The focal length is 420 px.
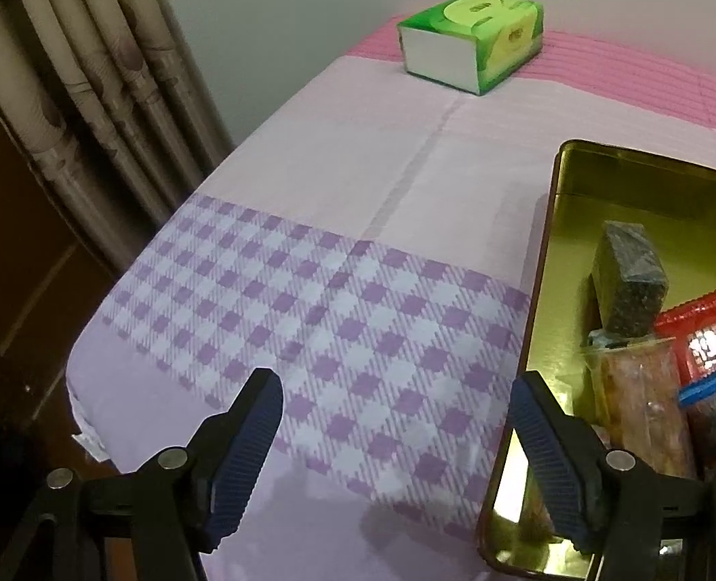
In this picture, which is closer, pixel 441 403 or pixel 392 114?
pixel 441 403

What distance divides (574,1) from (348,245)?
0.437m

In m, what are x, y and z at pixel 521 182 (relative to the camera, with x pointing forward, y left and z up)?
(0.289, -0.121, 0.080)

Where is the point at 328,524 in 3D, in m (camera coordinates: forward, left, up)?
(0.192, 0.017, -0.121)

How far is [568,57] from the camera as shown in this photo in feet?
1.267

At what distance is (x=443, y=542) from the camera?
6.84 inches

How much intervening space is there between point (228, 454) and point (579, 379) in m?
0.188

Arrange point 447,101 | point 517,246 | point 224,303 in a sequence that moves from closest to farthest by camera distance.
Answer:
point 517,246
point 224,303
point 447,101

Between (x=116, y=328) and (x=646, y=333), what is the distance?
14.39 inches

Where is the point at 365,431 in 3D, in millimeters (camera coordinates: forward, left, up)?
(215, -3, -75)

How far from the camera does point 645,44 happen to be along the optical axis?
0.366 meters

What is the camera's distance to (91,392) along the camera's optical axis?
0.272m

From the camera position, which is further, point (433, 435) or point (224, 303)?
point (224, 303)

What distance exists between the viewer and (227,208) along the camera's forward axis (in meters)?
0.344

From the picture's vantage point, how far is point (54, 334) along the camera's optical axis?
0.954 metres

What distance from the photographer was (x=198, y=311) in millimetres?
289

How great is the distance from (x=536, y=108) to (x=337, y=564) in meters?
0.390

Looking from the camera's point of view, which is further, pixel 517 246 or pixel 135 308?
pixel 135 308

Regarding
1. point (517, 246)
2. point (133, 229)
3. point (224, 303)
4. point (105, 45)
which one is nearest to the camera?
point (517, 246)

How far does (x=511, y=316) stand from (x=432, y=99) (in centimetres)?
24.8

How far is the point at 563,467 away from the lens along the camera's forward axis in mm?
74

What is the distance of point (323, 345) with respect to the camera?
250 millimetres

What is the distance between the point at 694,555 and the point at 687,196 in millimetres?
264
